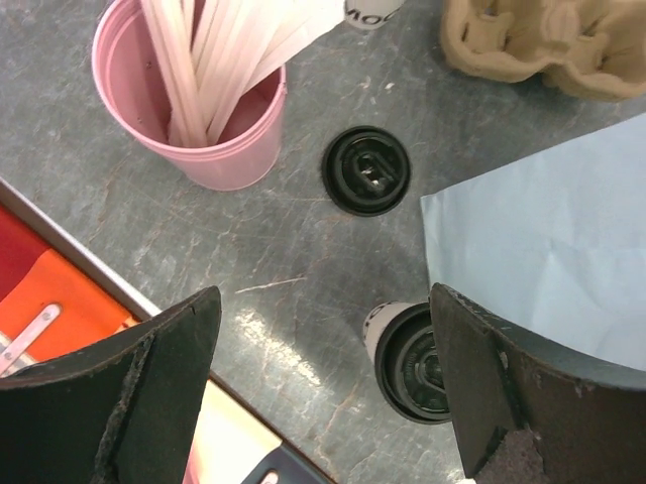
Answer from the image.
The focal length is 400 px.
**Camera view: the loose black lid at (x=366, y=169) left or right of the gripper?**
Right, judging by the image.

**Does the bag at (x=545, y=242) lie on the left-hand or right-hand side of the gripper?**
Confirmed: right.

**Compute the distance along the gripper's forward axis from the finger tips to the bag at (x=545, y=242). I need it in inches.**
2.3 in ahead.

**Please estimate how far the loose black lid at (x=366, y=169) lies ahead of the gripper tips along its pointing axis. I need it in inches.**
8.4 in from the fingertips.

